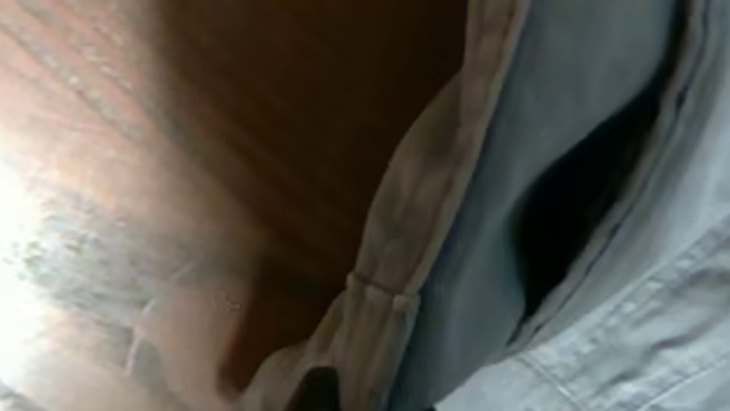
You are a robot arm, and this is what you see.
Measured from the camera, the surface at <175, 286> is 21.6 cm away.
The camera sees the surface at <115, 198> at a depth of 20.5 cm.
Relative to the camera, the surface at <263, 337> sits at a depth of 22.9 cm.
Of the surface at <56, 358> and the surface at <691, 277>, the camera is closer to the surface at <56, 358>.
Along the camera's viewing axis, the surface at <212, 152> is 21.1 cm out.
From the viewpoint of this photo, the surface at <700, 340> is 28.9 cm away.
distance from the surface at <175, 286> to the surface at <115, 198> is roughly 3.1 cm
